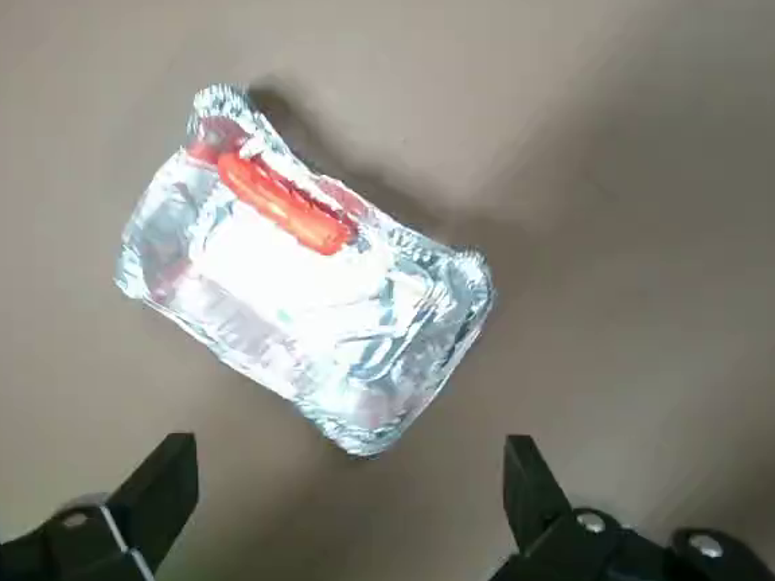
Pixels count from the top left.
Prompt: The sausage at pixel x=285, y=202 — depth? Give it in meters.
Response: It's roughly 0.337 meters from the lens.

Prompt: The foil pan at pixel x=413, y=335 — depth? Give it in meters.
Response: It's roughly 0.350 meters from the lens.

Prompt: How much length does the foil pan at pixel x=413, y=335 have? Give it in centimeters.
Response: Around 23.4 centimeters, longest side.

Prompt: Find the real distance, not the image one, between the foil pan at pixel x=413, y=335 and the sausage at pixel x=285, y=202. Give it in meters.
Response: I get 0.121 meters.

